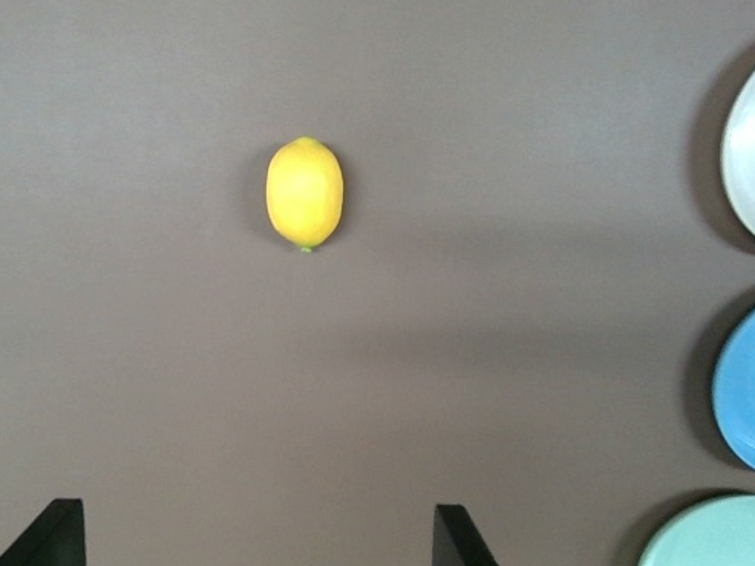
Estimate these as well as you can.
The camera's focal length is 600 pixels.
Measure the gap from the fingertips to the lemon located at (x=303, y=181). Approximately 32.9 cm
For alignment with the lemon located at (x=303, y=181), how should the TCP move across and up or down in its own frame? Right: 1.5 cm / up: 13.4 cm
